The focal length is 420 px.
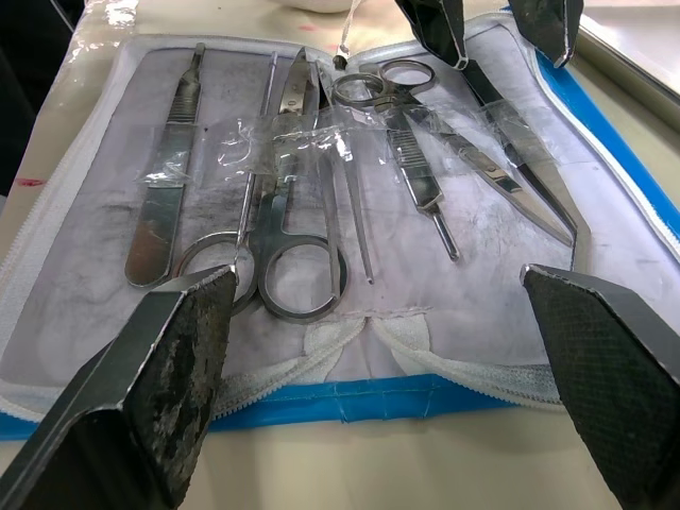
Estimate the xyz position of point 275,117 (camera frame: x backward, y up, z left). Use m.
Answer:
(-0.147, 0.047, 0.022)

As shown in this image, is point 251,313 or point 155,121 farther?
point 155,121

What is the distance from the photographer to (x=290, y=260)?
11.3 centimetres

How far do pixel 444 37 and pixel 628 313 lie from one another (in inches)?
4.66

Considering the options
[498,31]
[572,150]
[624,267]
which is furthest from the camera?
[498,31]

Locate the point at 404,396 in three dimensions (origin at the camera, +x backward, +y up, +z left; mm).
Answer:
(-93, -33, -15)

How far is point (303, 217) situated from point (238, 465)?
66 mm

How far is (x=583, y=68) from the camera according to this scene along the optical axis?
202 mm

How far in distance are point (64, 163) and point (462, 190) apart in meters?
0.125

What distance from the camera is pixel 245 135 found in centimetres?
14.2

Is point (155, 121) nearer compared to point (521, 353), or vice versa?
point (521, 353)

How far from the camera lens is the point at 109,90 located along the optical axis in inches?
6.25

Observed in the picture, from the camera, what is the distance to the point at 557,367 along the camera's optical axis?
85mm

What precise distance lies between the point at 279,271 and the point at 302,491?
5.2 centimetres

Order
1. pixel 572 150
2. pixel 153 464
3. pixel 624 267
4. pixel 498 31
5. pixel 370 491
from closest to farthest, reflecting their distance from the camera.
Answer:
pixel 153 464, pixel 370 491, pixel 624 267, pixel 572 150, pixel 498 31

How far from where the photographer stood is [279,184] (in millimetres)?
129

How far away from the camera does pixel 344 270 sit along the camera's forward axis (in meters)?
0.111

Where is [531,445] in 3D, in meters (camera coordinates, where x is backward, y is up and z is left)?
(-0.091, -0.043, -0.042)

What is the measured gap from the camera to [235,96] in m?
0.162

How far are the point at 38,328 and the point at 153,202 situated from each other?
45 mm

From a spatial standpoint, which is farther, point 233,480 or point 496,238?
point 496,238

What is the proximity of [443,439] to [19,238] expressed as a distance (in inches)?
4.63

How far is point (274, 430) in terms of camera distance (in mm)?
92
